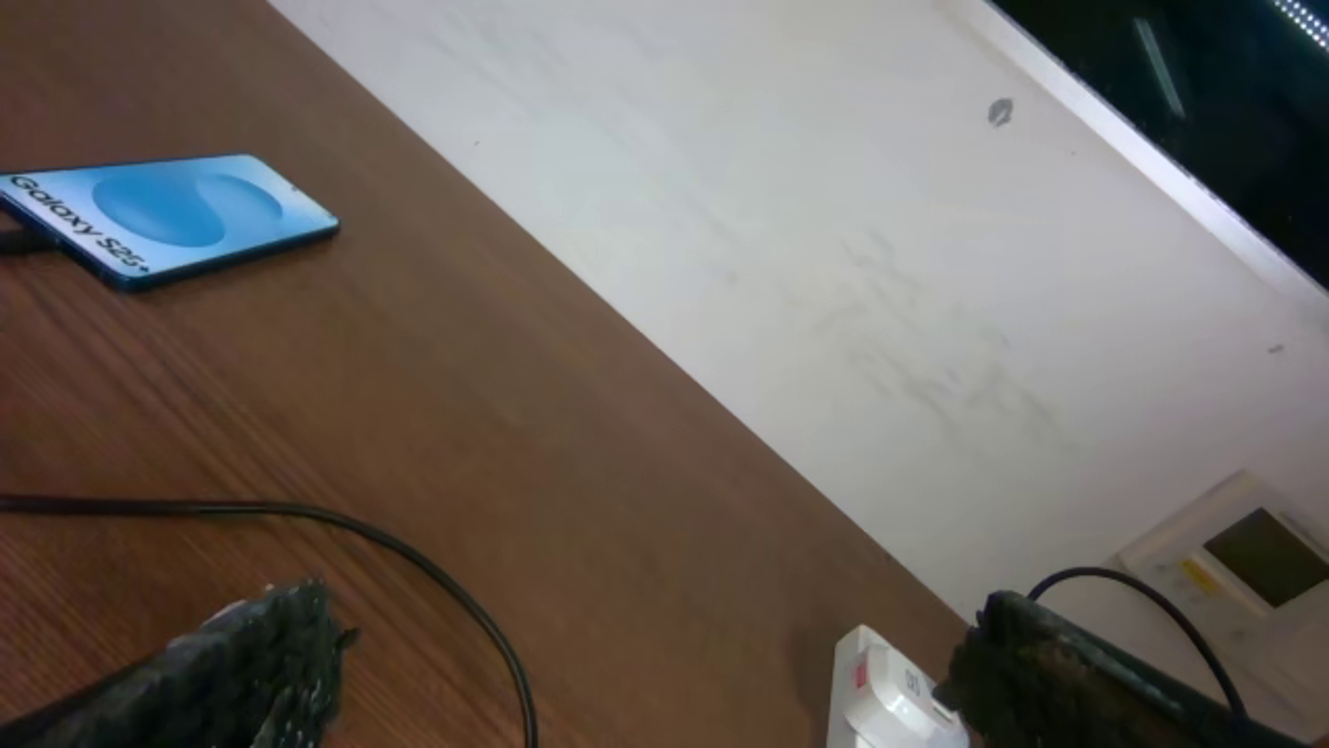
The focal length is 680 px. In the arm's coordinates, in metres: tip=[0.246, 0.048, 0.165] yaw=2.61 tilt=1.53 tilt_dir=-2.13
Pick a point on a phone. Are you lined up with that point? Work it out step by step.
Phone: at (154, 221)
Going straight down, the gripper lands: below the image
Gap right in the image ≈ -0.196 m
Gap up in the image ≈ 0.258 m
Image right, in the arm's axes = (cos(yaw), sin(yaw)) = (cos(2.61), sin(2.61)) = (-0.862, 0.507)
Image up, in the arm's axes = (-sin(yaw), cos(yaw)) = (-0.507, -0.862)
Move = gap right · image right + gap up · image up = -0.196 · (-0.862, 0.507) + 0.258 · (-0.507, -0.862) = (0.038, -0.322) m
Target = tip + move = (0.246, 0.048) + (0.038, -0.322) = (0.284, -0.274) m
Length of the move = √(0.038² + (-0.322)²) = 0.324 m
Lined up (within 0.02 m)? 0.324 ≥ 0.02, so no
